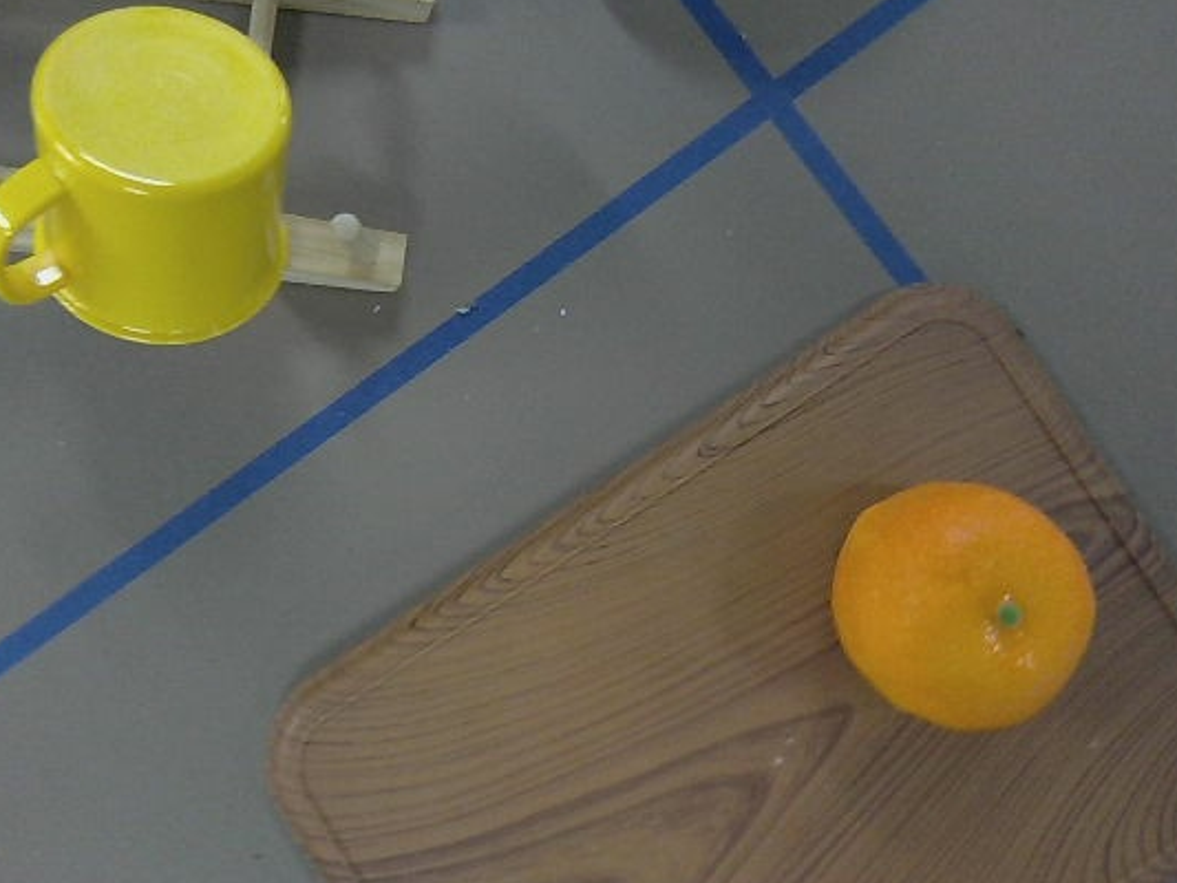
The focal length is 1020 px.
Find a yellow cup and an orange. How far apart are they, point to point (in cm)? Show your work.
Yellow cup: at (162, 113), depth ~ 26.6 cm
Orange: at (961, 592), depth ~ 29.3 cm
Gap across the image ~ 25.5 cm
Depth gap = 29.3 - 26.6 = 2.7 cm
Straight-line distance = sqrt(gap across the image**2 + depth gap**2) = sqrt(25.5**2 + 2.7**2) = 25.6 cm
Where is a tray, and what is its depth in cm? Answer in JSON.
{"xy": [623, 736], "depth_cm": 34.7}
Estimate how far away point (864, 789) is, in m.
0.346
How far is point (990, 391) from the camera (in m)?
0.352
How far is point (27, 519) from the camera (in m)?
0.365
